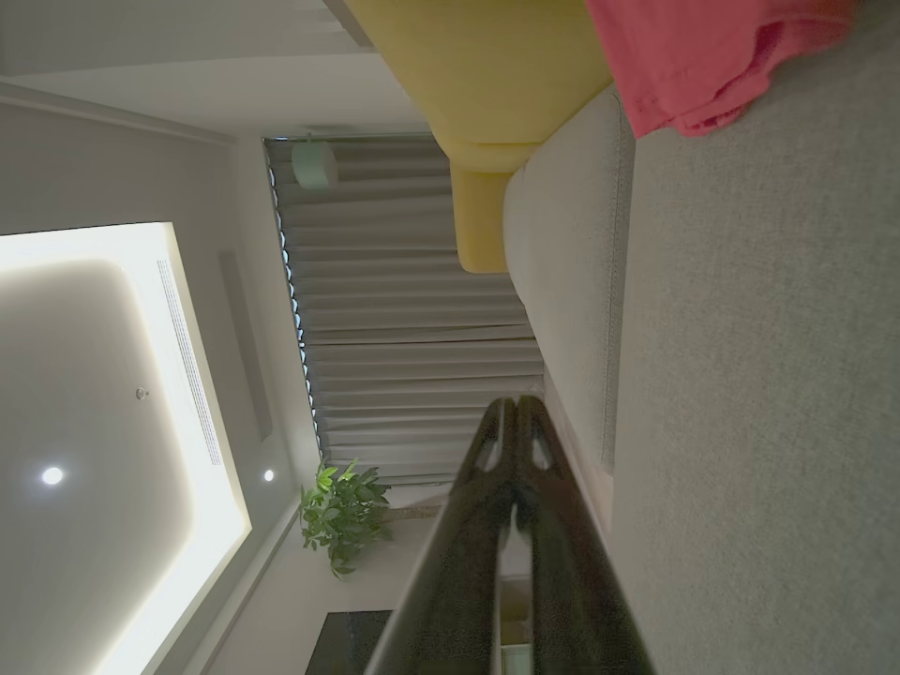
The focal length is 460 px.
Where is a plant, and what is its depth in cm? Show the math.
Location: (342, 509)
Endpoints: (305, 547), (378, 484)
Span in the image = √((378 - 305)² + (547 - 484)²) = 96 px
Actual span ≈ 69.4 cm
Distance = focal length · actual span / span in the image = 460 · 69.4 / 96 = 332.5 cm
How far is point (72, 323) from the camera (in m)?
2.017
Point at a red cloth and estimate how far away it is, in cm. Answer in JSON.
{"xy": [696, 50], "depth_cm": 17.2}
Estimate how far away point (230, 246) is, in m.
3.341
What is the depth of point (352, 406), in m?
4.022
